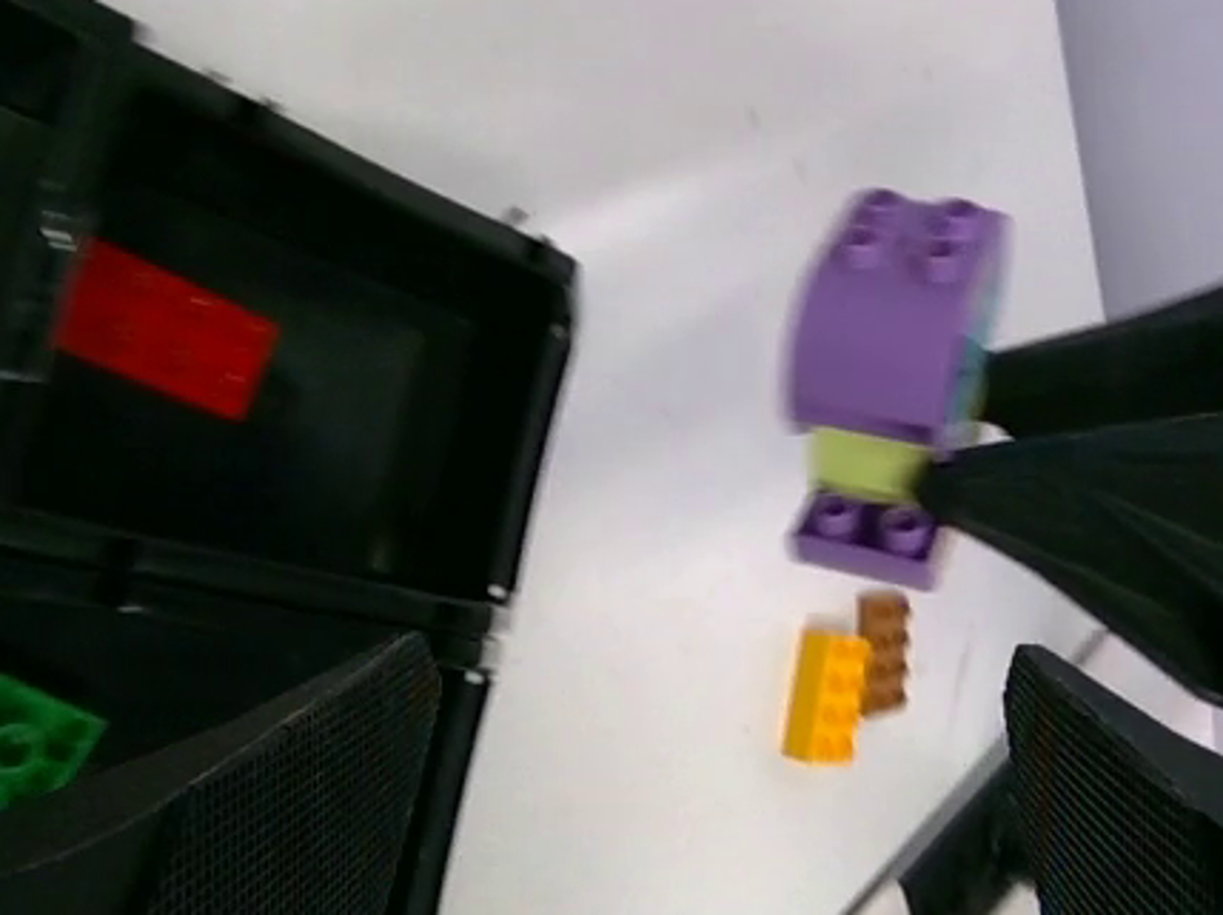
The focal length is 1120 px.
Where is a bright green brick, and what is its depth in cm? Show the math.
Pixel: (865, 466)
Edge pixels: (813, 456), (914, 476)
Apparent size = √((914 - 813)² + (476 - 456)²) = 103 px
Real size ≈ 2.1 cm
Distance from the camera = focal length · real size / apparent size = 1120 · 2.1 / 103 = 22.8 cm
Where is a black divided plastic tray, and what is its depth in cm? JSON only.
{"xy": [163, 560], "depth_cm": 26.7}
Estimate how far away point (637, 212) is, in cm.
45.9
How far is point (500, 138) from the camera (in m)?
0.41
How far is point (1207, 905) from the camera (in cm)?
7.9
